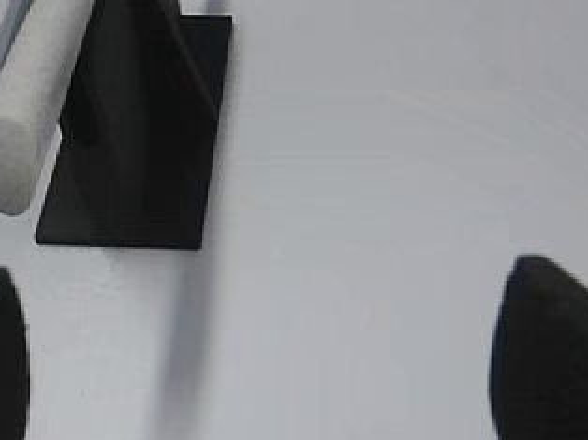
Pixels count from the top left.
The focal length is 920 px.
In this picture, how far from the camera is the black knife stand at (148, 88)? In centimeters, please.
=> 43.1 centimeters
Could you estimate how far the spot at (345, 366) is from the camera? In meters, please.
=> 0.393 meters
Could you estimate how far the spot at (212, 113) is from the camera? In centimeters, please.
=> 46.5 centimeters
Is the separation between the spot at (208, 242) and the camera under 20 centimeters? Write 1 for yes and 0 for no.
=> 0
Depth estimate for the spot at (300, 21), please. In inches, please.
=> 20.3 inches
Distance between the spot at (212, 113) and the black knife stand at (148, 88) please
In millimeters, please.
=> 44 millimeters
